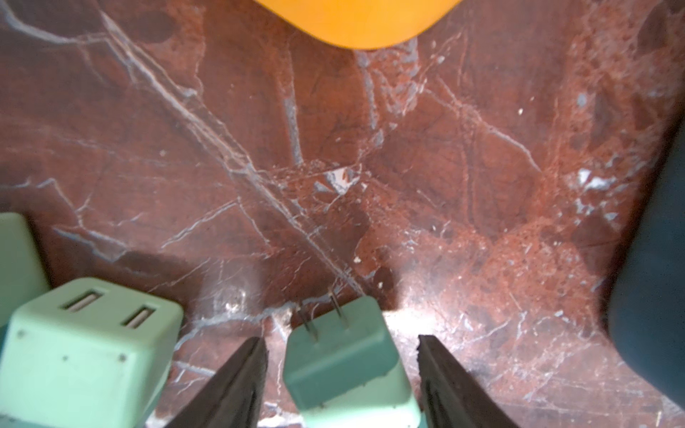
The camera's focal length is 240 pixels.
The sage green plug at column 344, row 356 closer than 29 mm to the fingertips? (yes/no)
Yes.
